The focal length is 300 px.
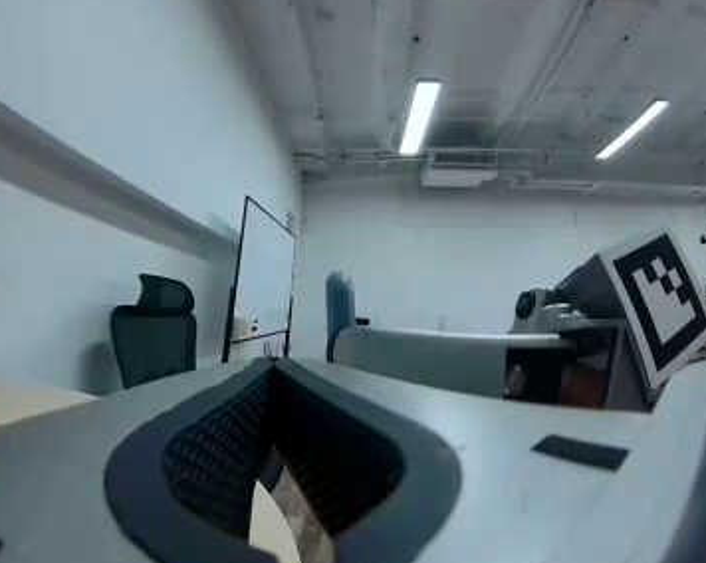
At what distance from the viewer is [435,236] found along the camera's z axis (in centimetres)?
410.9

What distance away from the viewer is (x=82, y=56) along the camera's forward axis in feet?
1.630

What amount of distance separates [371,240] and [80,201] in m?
3.578

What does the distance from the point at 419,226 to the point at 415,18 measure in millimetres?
2620

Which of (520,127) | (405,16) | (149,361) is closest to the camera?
(149,361)

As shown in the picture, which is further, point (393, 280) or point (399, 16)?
point (393, 280)

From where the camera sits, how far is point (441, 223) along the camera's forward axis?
4.114m

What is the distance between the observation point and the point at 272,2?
1.407 m

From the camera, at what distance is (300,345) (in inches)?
158.47

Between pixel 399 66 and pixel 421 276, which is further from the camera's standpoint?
pixel 421 276

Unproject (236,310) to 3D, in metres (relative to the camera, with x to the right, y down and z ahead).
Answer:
(-0.631, 0.179, 1.601)

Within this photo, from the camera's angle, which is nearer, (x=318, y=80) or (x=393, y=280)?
(x=318, y=80)

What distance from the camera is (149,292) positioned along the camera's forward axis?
3.397 feet

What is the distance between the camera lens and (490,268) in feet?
13.378

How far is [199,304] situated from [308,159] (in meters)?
2.557

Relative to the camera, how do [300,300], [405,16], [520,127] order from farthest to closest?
[300,300], [520,127], [405,16]

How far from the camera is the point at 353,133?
3302 millimetres

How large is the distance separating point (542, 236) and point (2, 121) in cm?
519.9

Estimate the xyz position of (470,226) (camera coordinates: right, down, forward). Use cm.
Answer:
(163.1, -68.7, 411.0)

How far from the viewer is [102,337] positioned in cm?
98.5

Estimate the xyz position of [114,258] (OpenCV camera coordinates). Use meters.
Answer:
(-0.981, -0.048, 0.996)

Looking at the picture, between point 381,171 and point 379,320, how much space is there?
2.037 metres

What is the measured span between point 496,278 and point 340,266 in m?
2.098
